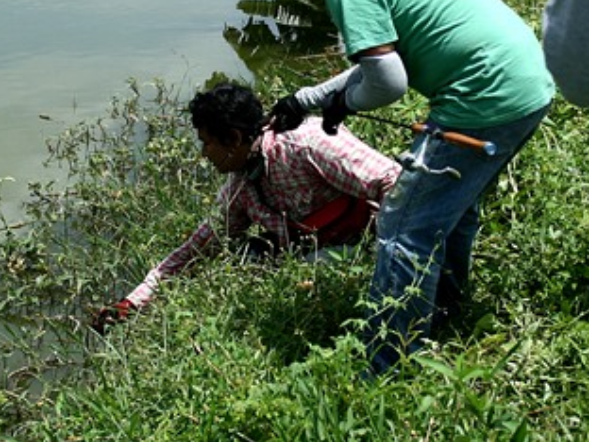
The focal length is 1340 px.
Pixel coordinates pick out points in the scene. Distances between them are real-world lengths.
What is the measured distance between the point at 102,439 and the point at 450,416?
1.04 m

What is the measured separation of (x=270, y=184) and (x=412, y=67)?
0.99m

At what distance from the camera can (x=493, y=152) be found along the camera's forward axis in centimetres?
355

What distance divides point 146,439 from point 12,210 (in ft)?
9.22

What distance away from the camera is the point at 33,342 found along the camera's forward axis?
4.83 m

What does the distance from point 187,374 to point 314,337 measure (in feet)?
1.58

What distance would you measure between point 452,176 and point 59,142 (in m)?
3.33

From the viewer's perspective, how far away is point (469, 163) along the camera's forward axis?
3557 mm

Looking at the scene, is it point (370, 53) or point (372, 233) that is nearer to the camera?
point (370, 53)

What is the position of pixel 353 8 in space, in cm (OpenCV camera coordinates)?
(15, -55, 345)

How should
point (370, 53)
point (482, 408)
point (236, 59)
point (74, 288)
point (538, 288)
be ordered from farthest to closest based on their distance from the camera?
point (236, 59)
point (74, 288)
point (538, 288)
point (370, 53)
point (482, 408)

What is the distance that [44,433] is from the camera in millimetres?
3753

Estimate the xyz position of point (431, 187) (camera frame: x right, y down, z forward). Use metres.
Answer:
(0.36, -0.09, 3.57)

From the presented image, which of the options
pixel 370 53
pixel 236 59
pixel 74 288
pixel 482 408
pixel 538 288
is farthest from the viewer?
pixel 236 59

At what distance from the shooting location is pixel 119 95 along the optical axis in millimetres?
7333

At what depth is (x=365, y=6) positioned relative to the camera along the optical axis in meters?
3.46

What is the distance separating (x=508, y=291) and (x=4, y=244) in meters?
2.25

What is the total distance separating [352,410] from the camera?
3.11m

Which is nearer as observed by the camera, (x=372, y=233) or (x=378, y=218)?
(x=378, y=218)

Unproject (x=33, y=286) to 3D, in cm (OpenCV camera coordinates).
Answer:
(-101, 25, 520)

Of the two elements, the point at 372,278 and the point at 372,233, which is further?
the point at 372,233

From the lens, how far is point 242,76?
7.95 meters

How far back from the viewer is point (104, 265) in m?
5.17
